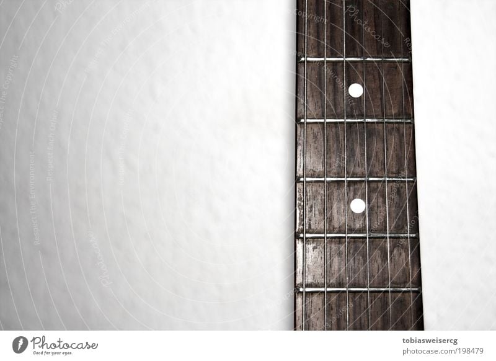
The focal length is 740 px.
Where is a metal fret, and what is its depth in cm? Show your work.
Pixel: (357, 289)
Opposite edges: (296, 289), (420, 289)
Size in pixels = 420 - 296 = 124 px
Actual size ~ 5.1 cm
Depth = focal length * actual size / size in pixels = 740 * 5.1 / 124 = 30.4 cm
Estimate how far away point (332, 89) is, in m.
0.319
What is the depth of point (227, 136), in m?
0.331
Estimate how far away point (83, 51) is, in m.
0.344
